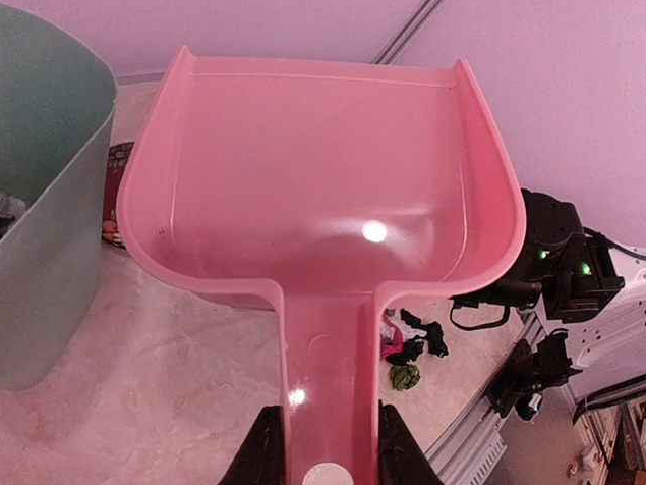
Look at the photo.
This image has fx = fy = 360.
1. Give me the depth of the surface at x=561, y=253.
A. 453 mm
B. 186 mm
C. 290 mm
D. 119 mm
C
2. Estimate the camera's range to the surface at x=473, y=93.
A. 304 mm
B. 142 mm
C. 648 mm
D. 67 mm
B
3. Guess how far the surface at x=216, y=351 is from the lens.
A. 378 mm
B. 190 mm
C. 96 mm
A
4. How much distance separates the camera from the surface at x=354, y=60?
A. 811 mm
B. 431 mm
A
